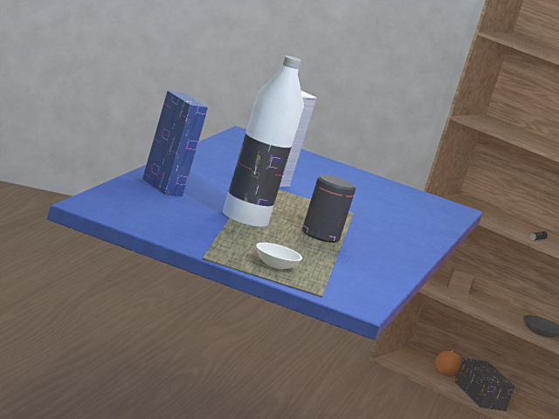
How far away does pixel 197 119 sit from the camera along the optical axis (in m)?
3.337

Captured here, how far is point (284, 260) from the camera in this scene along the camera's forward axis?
3.070 m

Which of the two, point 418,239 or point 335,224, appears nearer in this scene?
point 335,224

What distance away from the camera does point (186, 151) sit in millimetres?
3350

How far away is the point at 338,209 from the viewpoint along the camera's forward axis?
3.342 metres

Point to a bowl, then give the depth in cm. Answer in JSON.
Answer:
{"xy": [278, 256], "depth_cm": 313.8}

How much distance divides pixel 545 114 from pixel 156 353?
1.262 metres

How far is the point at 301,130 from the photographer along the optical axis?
12.017 ft

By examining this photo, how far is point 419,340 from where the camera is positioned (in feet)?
16.956

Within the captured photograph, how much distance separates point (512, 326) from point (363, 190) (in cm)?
108.9

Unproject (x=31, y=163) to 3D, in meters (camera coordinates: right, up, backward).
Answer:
(-0.772, 0.142, -5.637)

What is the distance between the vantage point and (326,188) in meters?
3.334

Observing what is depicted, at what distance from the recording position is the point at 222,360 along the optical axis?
4.630 metres

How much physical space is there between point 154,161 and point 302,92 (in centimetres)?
41.5

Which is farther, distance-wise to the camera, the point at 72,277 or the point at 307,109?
the point at 72,277

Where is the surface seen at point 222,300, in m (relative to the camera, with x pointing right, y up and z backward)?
(-0.161, -0.257, -5.114)

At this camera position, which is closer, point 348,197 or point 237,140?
point 348,197

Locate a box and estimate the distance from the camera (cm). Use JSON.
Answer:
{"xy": [175, 143], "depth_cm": 334.5}

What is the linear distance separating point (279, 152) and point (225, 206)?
0.148 meters
